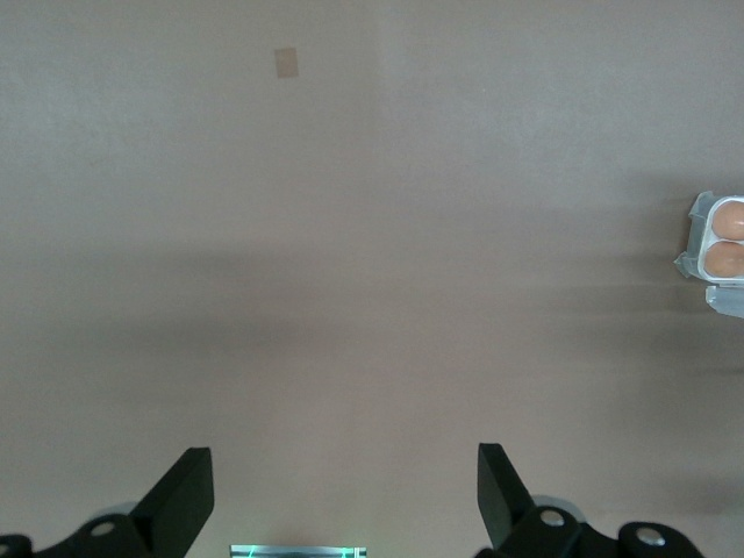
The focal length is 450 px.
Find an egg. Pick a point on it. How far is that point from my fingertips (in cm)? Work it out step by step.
Where the fingertips would meet: pixel (347, 454), depth ≈ 16.4 cm
Egg: pixel (724, 258), depth ≈ 50.0 cm
Forward = object depth - fingertip depth = 50.0 - 16.4 = 33.6 cm
Right of the fingertips ≈ 40.1 cm
Down from the fingertips ≈ -9.1 cm
Distance = sqrt(forward^2 + right^2 + down^2) = sqrt(33.6^2 + 40.1^2 + (-9.1)^2) = 53.1 cm
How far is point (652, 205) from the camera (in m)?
0.530
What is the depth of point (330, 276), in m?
0.544
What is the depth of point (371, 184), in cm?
51.9
